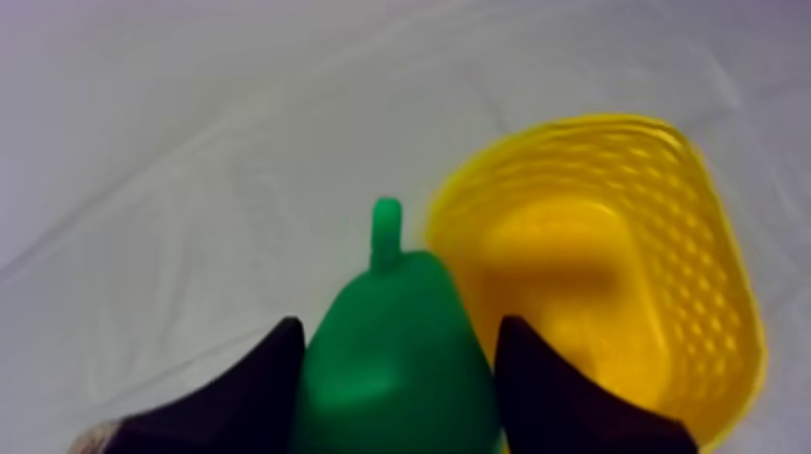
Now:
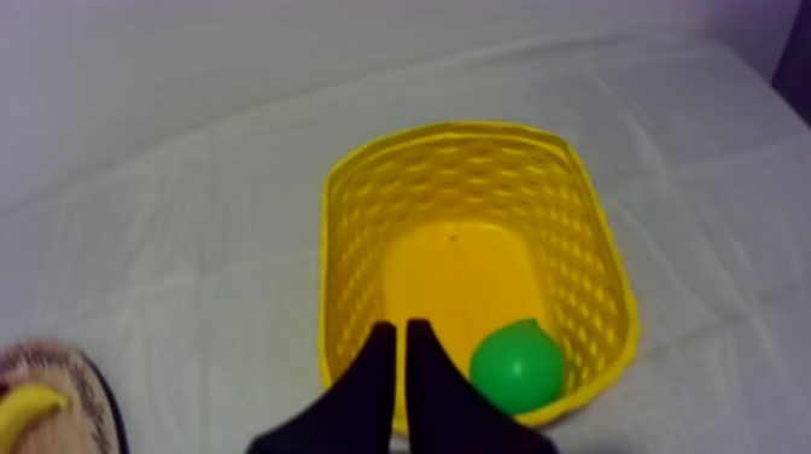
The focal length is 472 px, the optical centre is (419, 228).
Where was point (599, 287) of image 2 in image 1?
[718, 293]
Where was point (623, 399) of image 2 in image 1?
hidden
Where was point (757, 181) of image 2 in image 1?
out of view
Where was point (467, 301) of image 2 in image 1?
[576, 292]
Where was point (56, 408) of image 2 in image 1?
out of view
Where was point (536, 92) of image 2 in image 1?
[591, 14]
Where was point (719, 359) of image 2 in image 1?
[799, 314]
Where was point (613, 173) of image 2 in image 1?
[691, 115]
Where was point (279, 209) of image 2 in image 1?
[338, 208]
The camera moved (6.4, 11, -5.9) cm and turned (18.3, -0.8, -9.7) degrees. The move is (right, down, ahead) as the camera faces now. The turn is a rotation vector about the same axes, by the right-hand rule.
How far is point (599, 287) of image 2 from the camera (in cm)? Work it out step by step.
Same point in image 1: (718, 293)
Lens distortion: too large to triangulate
Depth ≈ 28.0 cm
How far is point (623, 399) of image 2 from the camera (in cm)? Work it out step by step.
Same point in image 1: hidden, so can't triangulate
Depth ≈ 30.0 cm
